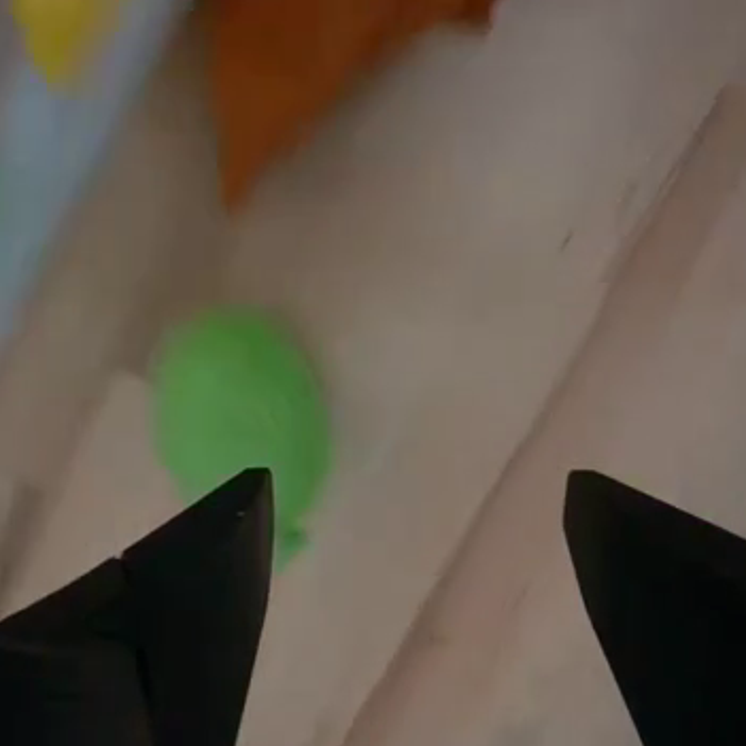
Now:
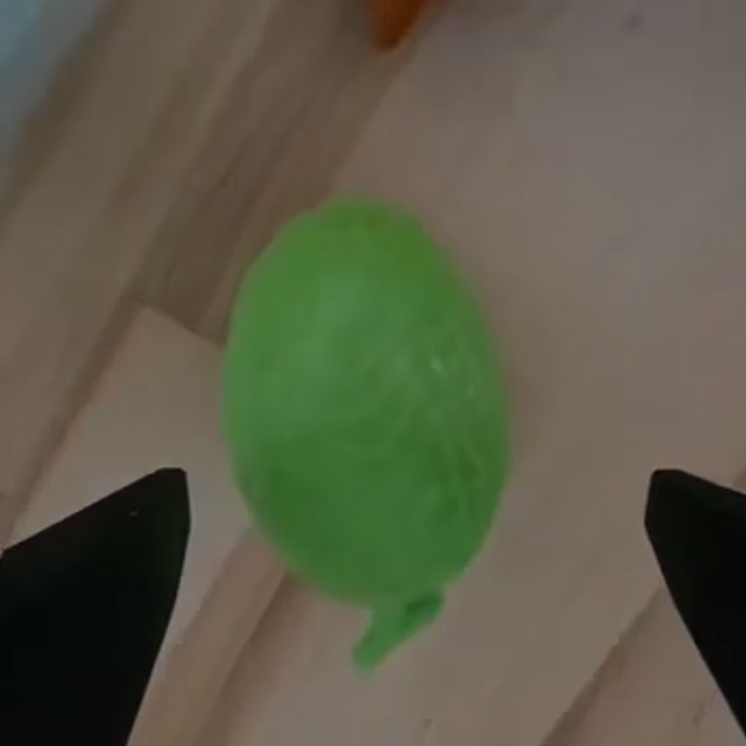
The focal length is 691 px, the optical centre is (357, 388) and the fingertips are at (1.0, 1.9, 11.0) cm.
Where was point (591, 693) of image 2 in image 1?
[442, 590]
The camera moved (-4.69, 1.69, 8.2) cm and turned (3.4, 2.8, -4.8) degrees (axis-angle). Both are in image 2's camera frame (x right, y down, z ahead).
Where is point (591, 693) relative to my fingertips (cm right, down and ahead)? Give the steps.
Same point in image 1: (442, 590)
Lens distortion: small
Corrected for the turn = (442, 590) rotated by (-3.4, -2.8, 4.8) degrees = (390, 639)
Shift in x = 390 − 591 = -201 px
Pixels from centre = 390 − 357 = 33 px
Depth = (focal length × move right − pixels from centre × move ahead) / shift = (691 × (-4.69) − 33 × 8.2) / (-201) = (-3240.79 − 270.6) / (-201) = -3511.39 / (-201) = 17.5 cm
Right of the camera = (x − centre x) × depth / focal length = (591 − 357) × 17.5 / 691 = 5.9 cm
Down from the camera = (y − centre y) × depth / focal length = (693 − 388) × 17.5 / 691 = 7.7 cm
From the fingertips = (right, down, depth) − fingertips = (5.9, 7.7, 17.5) − (1.0, 1.9, 11.0) = (4.9, 5.8, 6.5) cm
Would the fingertips close on that exact spot? no
